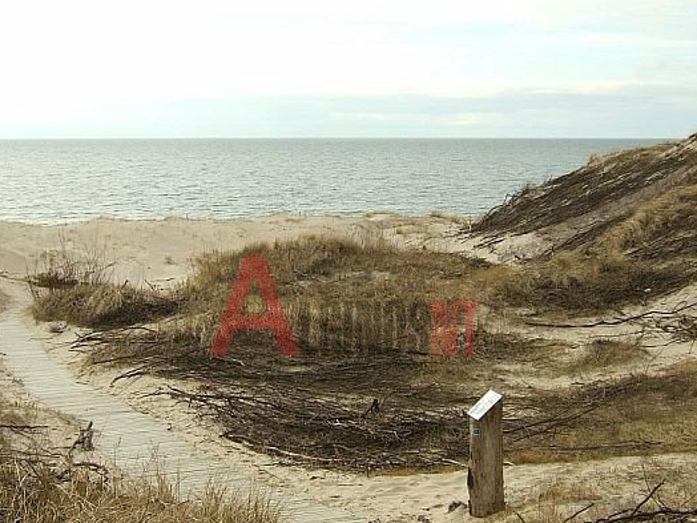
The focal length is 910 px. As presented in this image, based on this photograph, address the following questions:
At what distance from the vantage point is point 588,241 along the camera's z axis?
2208cm

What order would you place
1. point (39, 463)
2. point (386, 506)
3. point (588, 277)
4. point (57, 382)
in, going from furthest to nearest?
point (588, 277) > point (57, 382) > point (386, 506) > point (39, 463)

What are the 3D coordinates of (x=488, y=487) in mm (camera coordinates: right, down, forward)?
(1105, 1780, 7102)

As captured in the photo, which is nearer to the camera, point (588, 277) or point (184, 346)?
point (184, 346)

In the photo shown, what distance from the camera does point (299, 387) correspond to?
1156cm

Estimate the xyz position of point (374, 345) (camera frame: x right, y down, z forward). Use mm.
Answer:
(384, 1243, 13449)

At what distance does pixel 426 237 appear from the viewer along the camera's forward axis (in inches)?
1152

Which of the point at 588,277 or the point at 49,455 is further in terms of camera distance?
the point at 588,277

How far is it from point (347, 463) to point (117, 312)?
776cm

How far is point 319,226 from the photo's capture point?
33.1 meters

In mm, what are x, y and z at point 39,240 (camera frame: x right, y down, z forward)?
(-9532, -649, 28118)

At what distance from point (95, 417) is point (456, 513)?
16.3 feet

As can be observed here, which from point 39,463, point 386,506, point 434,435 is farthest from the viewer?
point 434,435

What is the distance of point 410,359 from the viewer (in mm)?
12888

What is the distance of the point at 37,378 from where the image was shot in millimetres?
12224

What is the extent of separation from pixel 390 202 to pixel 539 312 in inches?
1653

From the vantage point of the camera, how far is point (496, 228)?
93.6 ft

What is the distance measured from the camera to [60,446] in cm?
909

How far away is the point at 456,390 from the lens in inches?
457

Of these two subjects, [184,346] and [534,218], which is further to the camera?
[534,218]

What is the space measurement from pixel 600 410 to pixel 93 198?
56.9 metres

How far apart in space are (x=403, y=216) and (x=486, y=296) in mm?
21454

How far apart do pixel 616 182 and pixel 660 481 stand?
2129 cm
